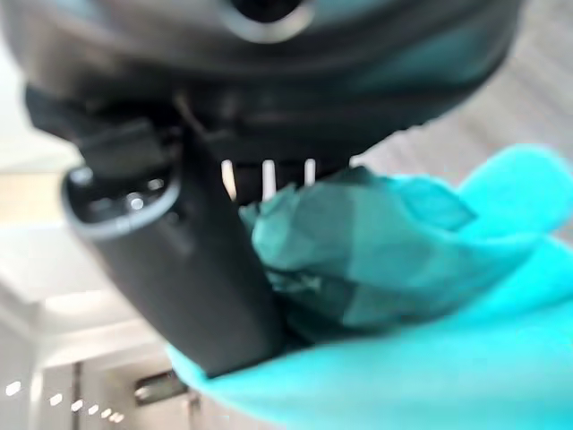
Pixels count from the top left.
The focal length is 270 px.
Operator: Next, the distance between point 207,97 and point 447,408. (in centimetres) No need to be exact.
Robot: 11
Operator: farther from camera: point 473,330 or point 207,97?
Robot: point 473,330
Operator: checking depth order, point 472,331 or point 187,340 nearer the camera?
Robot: point 187,340
